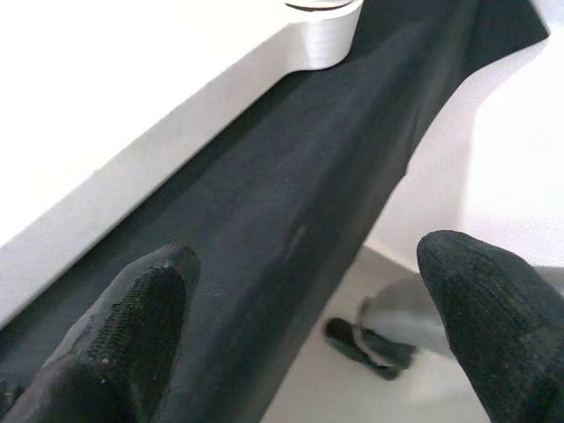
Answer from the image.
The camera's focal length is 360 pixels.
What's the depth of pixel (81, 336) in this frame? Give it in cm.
It's roughly 6.2 centimeters from the lens.

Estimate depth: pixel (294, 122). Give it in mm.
Estimated at 212 millimeters.

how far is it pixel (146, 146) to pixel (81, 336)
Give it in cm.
I get 11.7 centimeters.

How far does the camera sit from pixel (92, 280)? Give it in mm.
Roughly 158 millimeters.

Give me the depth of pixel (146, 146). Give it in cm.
Pixel (146, 146) sits about 16.4 centimeters away.

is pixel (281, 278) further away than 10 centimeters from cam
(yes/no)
Yes.

